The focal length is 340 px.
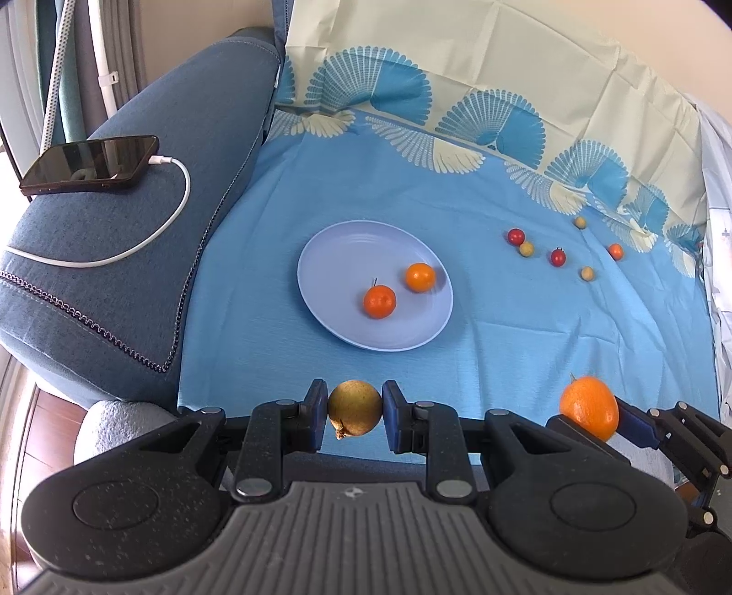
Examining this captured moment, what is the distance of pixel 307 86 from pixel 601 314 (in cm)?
68.3

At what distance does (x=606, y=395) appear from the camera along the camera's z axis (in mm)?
136

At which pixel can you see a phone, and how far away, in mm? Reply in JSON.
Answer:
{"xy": [92, 162], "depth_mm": 227}

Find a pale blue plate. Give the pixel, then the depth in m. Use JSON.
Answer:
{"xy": [334, 256], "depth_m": 0.423}

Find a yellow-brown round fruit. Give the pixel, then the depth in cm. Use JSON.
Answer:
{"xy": [355, 414], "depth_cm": 12.9}

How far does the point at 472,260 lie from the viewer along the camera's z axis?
0.487m

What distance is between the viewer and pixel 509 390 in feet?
1.246

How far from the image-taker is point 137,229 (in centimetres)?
23.9

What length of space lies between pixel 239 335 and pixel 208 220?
15.0 centimetres

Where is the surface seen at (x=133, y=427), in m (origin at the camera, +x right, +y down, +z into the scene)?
(-0.181, 0.098, 0.220)

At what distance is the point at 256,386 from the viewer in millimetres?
324

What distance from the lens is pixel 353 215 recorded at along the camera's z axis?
0.481 meters

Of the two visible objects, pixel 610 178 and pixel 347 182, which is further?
pixel 610 178

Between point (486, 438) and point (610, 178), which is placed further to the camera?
point (610, 178)

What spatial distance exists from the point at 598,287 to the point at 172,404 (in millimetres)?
690

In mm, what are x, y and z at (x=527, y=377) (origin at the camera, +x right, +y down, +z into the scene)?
(220, 91, 393)

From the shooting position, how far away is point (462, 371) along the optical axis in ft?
1.248

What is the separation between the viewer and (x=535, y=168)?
67.2 cm

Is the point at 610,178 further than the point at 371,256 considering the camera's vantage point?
Yes

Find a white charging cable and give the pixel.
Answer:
[150, 237]

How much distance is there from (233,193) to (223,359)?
0.804 ft
